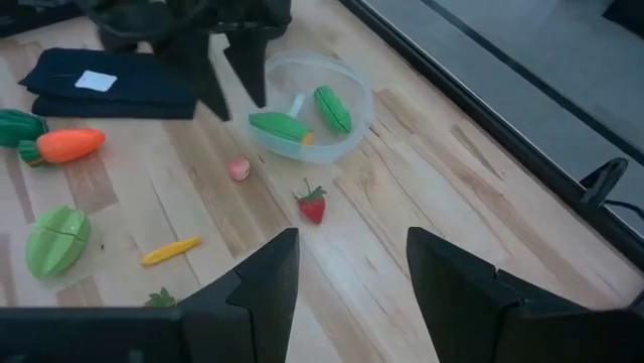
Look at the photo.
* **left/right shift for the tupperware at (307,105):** 35 millimetres to the left.
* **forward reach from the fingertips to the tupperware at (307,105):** 408 millimetres.
